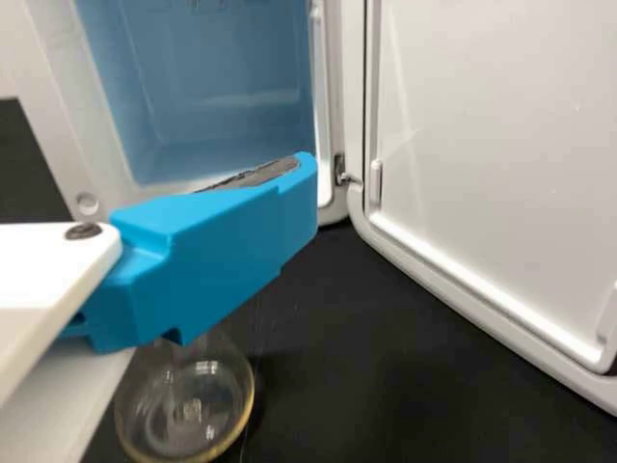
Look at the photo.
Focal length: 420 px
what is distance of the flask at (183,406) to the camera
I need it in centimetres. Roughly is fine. 26 centimetres
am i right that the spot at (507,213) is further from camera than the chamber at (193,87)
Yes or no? No
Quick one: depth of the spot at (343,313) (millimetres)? 324 millimetres
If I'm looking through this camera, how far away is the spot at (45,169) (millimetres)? 620 millimetres
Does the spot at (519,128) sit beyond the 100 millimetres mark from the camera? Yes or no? Yes
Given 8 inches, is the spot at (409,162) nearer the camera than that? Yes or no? No
